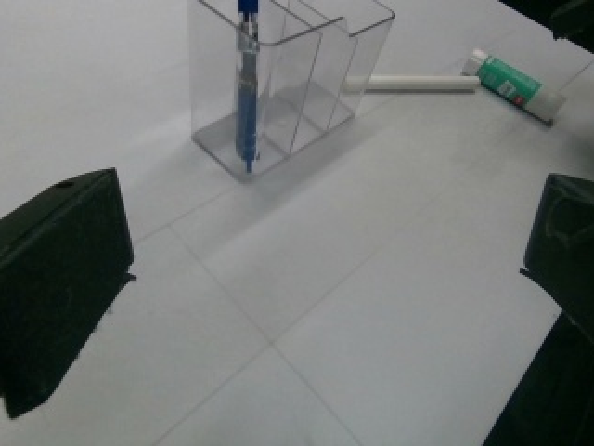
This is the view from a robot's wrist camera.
Which object lies further away from the lens, point (403, 225) or point (451, 407)?
=> point (403, 225)
what depth is point (271, 261) at
(Unit: centimetres) Write numbers in words.
=> twenty-four centimetres
What's the depth of point (158, 212) in this frame? (Unit: centimetres) Write numbers in words.
=> twenty-four centimetres
What distance separates point (492, 417) from the camera? (Unit: centimetres) Write numbers in words.
=> twenty-one centimetres
Tell me the distance from the camera to point (75, 287). (Unit: centimetres) Write numbers in words.
=> seven centimetres
